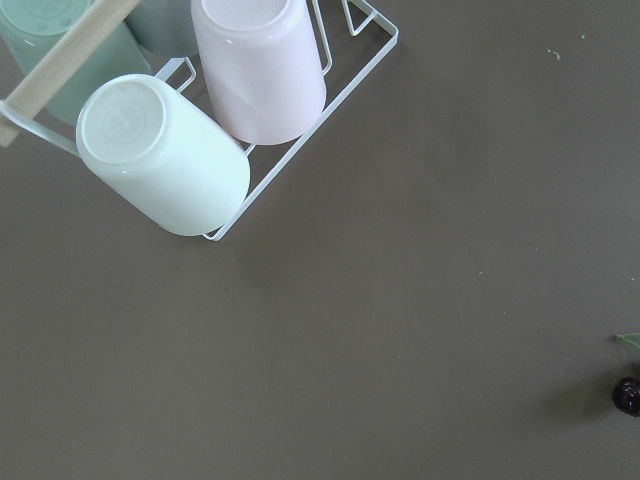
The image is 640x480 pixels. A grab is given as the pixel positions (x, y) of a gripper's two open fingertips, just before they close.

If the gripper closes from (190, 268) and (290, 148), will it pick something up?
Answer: No

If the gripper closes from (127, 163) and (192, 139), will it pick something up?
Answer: No

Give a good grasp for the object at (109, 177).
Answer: [[121, 219], [211, 94]]

